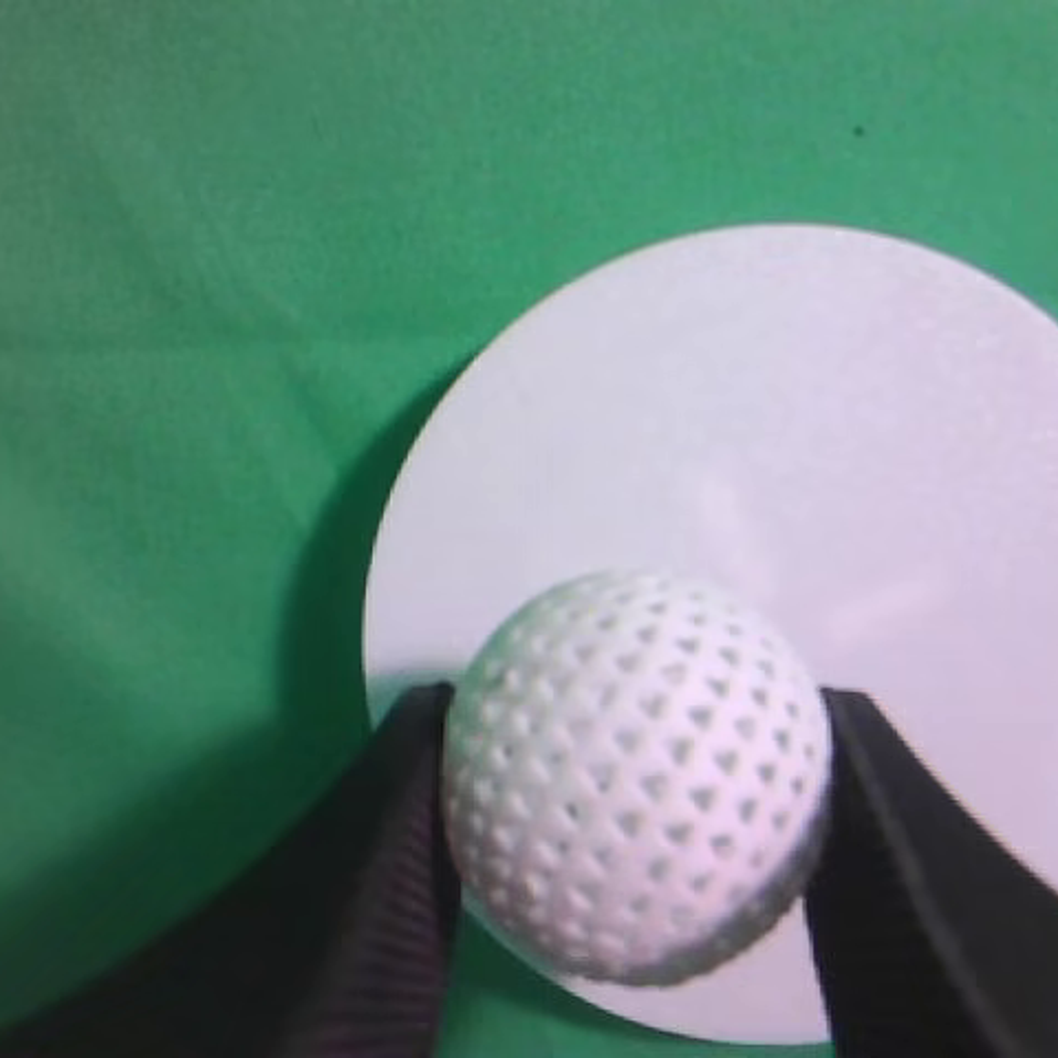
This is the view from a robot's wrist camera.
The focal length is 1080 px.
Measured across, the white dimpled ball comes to 4 centimetres.
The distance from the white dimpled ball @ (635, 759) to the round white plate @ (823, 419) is 8 centimetres.
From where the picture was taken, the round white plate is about 16 centimetres away.
